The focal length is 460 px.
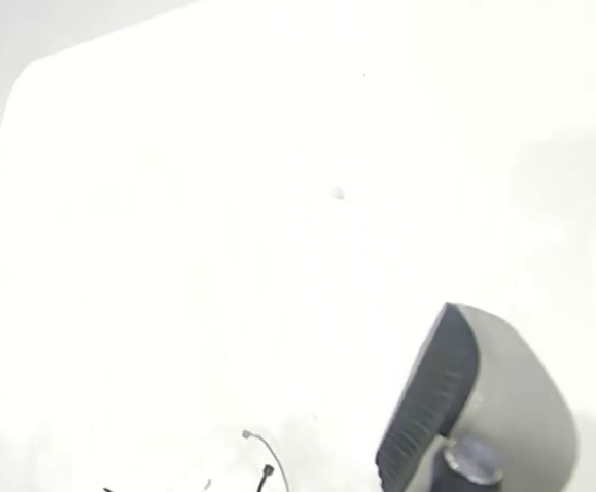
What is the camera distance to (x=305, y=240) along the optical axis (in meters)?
0.309

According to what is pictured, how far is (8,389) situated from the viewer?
1.333 ft

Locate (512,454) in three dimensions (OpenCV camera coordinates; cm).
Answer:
(3.4, 3.5, 8.1)

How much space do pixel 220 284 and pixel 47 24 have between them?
237.3 cm

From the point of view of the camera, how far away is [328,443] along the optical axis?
0.258 m

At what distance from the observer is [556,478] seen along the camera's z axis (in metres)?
0.081

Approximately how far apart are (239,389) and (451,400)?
229 mm

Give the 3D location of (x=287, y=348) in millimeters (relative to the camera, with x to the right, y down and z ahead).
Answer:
(-9, 66, 289)

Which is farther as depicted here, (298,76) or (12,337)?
(12,337)

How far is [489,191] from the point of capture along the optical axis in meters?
0.267

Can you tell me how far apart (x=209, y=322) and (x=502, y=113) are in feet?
0.687

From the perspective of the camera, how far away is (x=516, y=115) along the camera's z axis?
0.898ft

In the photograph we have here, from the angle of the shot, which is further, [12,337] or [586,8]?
[12,337]

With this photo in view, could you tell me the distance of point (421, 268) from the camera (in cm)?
27.0

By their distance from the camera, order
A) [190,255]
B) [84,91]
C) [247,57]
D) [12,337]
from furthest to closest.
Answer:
[84,91], [12,337], [247,57], [190,255]

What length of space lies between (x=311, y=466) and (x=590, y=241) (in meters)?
0.173

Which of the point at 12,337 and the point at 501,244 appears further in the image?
the point at 12,337

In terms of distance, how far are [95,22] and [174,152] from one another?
1.873m

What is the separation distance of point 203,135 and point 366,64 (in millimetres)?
135

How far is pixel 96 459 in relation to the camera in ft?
1.075

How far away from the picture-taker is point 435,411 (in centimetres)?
8.7

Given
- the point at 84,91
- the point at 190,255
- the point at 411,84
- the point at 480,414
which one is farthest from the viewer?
the point at 84,91

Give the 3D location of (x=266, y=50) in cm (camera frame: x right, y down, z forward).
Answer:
(-3.0, -14.9, 38.0)
